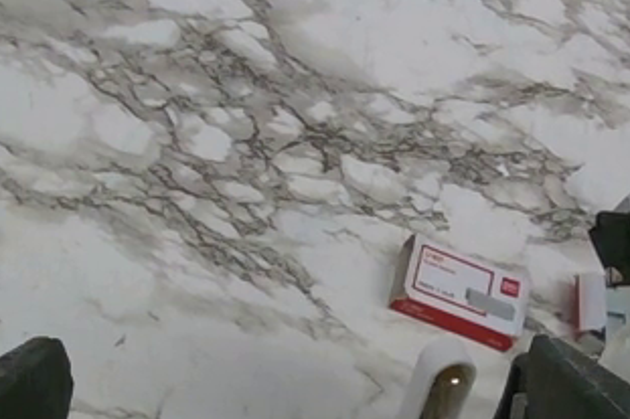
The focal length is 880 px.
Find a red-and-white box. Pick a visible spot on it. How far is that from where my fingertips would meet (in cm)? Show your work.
Where the fingertips would meet: pixel (294, 359), depth ≈ 14.9 cm
Red-and-white box: pixel (464, 296), depth ≈ 45.0 cm
Forward = object depth - fingertip depth = 45.0 - 14.9 = 30.1 cm
Right of the fingertips ≈ 7.2 cm
Down from the fingertips ≈ 0.6 cm
Distance = √(forward² + right² + down²) = √(30.1² + 7.2² + 0.6²) = 31.0 cm
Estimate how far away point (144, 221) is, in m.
0.428
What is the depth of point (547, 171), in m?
0.522
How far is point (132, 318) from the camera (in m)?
0.406
